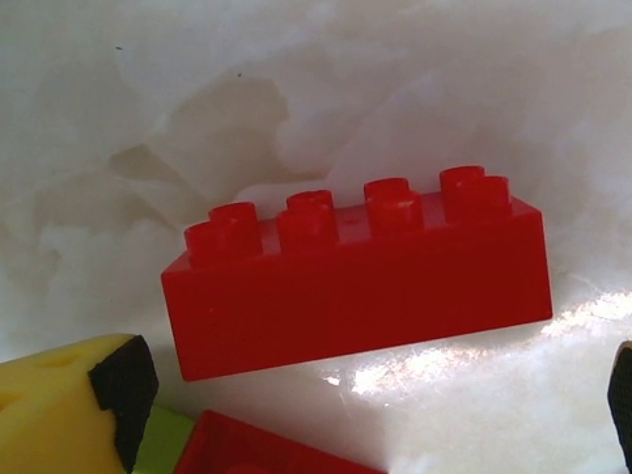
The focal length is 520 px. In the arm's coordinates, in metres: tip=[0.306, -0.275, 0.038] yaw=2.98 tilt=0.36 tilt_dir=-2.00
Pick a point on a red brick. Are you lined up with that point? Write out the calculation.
Red brick: pixel (360, 276)
Going straight down, the gripper lands at: (369, 313)
Error right in the picture ≈ -0.004 m
Error up in the picture ≈ 0.019 m
Picture right, in the arm's axes = (cos(yaw), sin(yaw)) = (cos(2.98), sin(2.98)) = (-0.987, 0.161)
Picture up, in the arm's axes = (-sin(yaw), cos(yaw)) = (-0.161, -0.987)
Move = error right · picture right + error up · picture up = -0.004 · (-0.987, 0.161) + 0.019 · (-0.161, -0.987) = (0.001, -0.019) m
New position = tip + move = (0.306, -0.275) + (0.001, -0.019) = (0.307, -0.294) m
Length of the move = √(0.001² + (-0.019)²) = 0.019 m
Lined up (within 0.02 m)? 0.019 < 0.02, so yes
